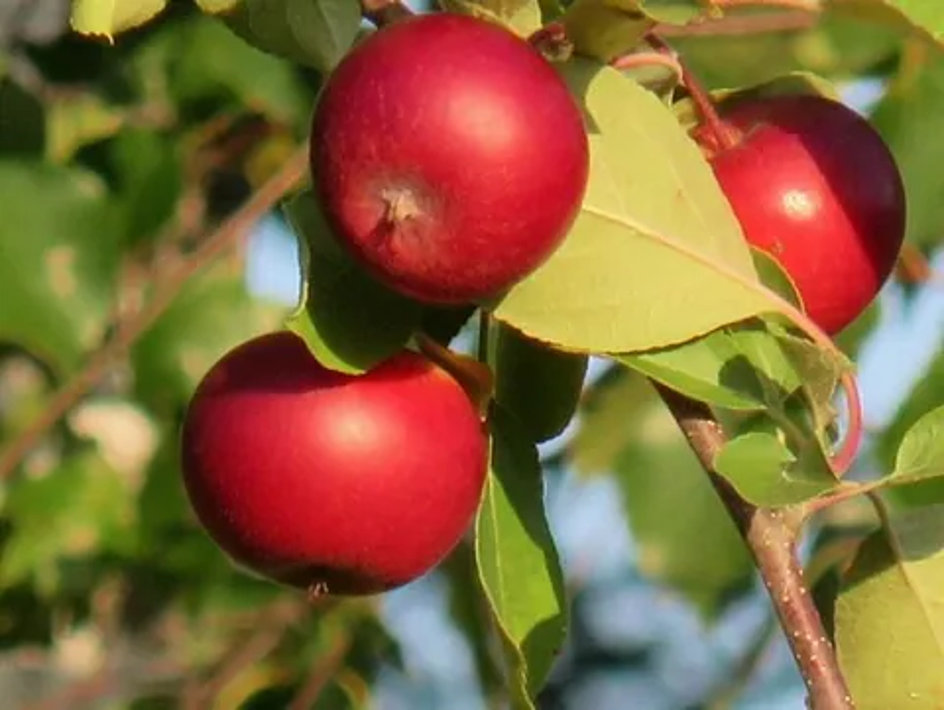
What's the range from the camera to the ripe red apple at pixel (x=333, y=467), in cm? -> 77.1 centimetres
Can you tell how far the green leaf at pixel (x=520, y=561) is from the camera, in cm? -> 81.5 centimetres
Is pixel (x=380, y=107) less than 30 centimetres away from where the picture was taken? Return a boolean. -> false
